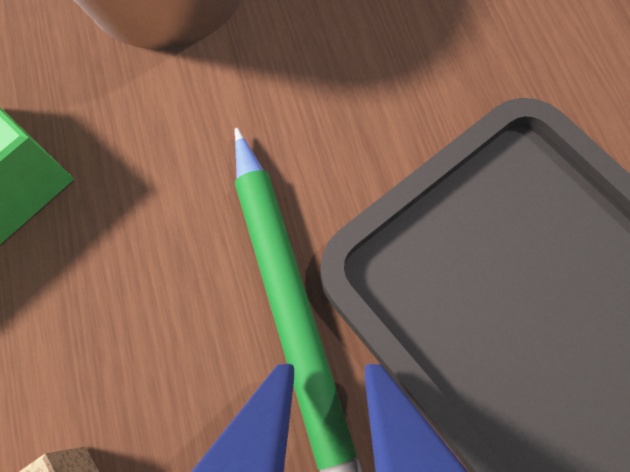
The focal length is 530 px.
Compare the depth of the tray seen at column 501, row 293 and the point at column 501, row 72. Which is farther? The point at column 501, row 72 is the more distant one.
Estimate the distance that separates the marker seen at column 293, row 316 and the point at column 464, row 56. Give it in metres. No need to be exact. My estimate is 0.11 metres.
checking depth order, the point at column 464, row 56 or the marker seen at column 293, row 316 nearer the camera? Going with the marker seen at column 293, row 316.
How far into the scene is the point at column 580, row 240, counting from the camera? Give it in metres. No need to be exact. I'd say 0.17 metres.
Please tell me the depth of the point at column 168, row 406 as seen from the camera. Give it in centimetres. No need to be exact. Roughly 16 centimetres from the viewpoint.
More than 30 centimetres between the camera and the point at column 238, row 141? no
